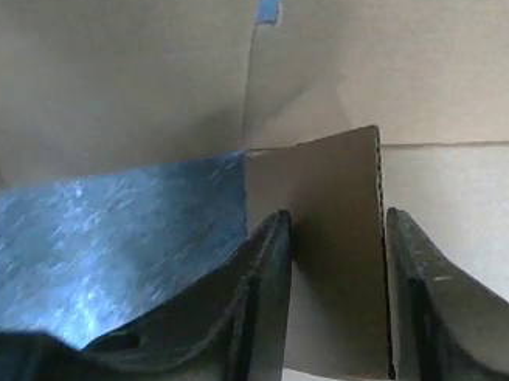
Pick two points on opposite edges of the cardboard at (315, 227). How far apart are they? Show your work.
True size ~ 5.2 cm
Opposite edges: (311, 143), (324, 375)
Size in pixels = sqrt((324 - 311)**2 + (375 - 143)**2) = 232 px
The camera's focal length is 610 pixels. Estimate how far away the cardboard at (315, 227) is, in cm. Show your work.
Distance from the camera = focal length * true size / size in pixels = 610 * 5.2 / 232 = 13.7 cm
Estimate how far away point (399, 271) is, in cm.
11.5
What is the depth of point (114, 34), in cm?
11.9
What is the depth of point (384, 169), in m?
0.18
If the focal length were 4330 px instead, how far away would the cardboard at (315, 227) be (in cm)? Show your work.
Distance from the camera = focal length * true size / size in pixels = 4330 * 5.2 / 232 = 97.1 cm
